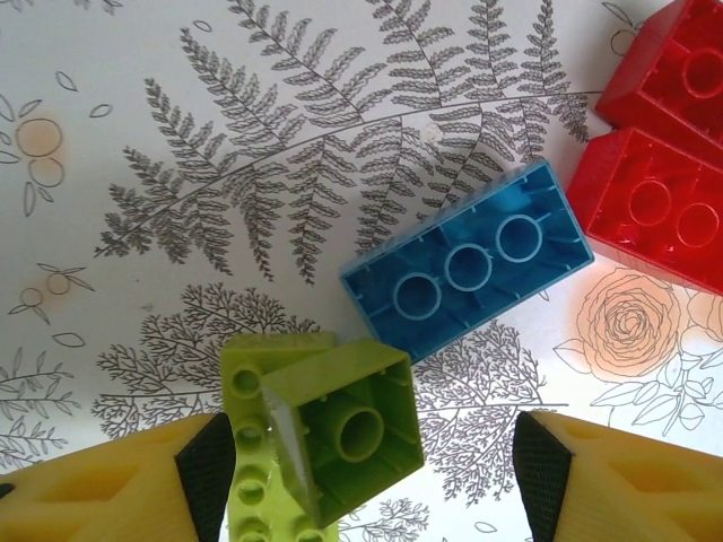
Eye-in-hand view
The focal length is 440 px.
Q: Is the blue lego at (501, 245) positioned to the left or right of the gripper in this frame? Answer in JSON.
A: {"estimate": "right"}
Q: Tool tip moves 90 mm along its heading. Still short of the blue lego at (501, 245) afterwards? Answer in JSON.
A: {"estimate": false}
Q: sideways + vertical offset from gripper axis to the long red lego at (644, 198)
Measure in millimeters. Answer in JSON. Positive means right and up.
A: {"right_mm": 79, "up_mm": 36}
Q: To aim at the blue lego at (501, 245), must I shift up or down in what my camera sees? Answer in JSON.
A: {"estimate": "up"}
